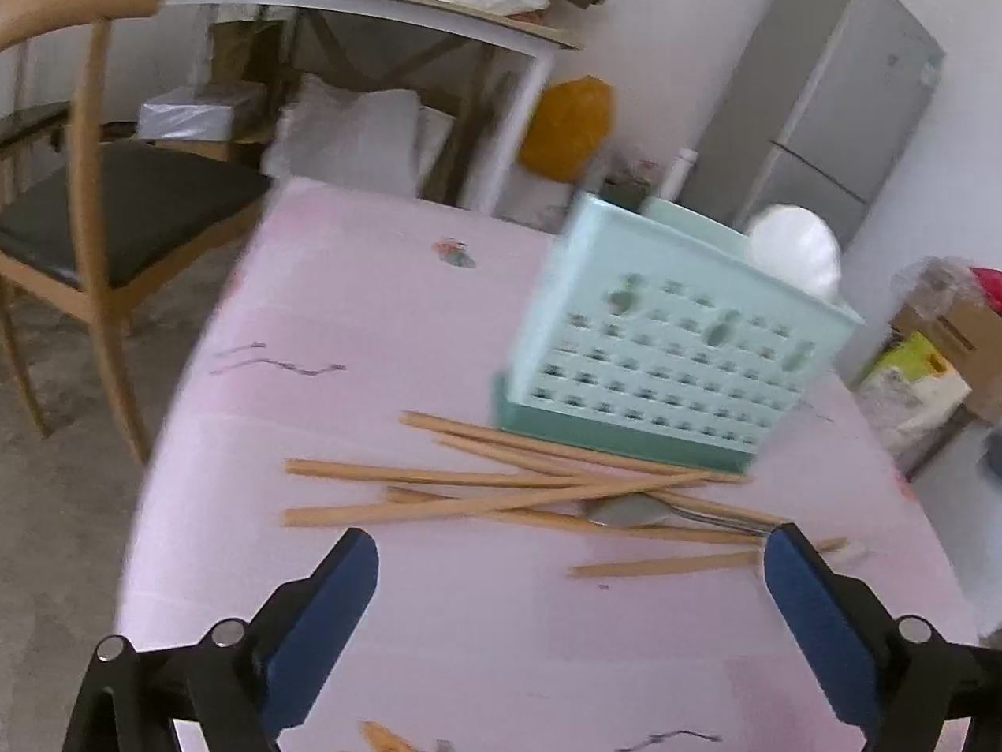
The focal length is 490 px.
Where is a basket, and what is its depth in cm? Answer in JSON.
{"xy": [655, 347], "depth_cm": 24.8}
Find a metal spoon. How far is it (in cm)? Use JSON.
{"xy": [624, 510], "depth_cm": 25.6}
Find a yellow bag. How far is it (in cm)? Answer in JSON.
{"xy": [571, 119], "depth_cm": 151.2}
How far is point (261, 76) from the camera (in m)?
1.229
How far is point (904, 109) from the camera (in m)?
1.395
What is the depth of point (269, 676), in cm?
5.6
